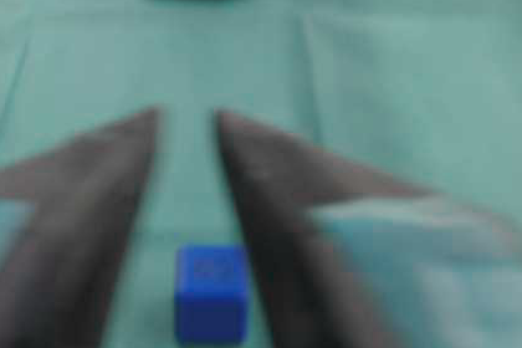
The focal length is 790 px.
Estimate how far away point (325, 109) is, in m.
0.601
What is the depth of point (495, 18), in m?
0.703
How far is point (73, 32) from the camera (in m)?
0.683
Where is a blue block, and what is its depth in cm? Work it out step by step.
Pixel: (211, 292)
Edge pixels: (211, 245), (211, 347)
Span in the image = 347 - 245 = 102 px
Real span ≈ 5.6 cm
Depth = focal length · real span / span in the image = 790 · 5.6 / 102 = 43.4 cm
